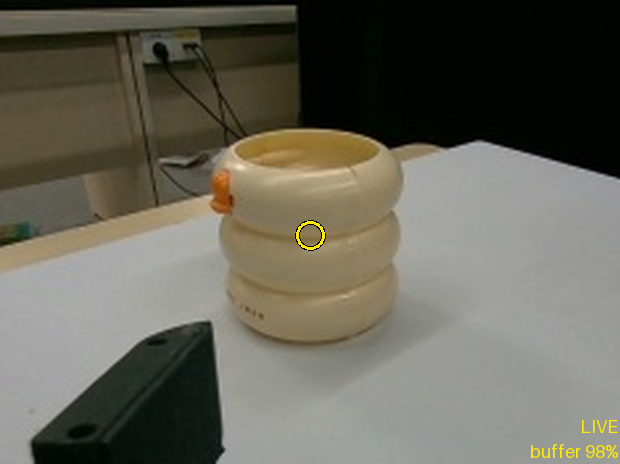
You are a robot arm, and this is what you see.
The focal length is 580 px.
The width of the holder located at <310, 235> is ten centimetres.
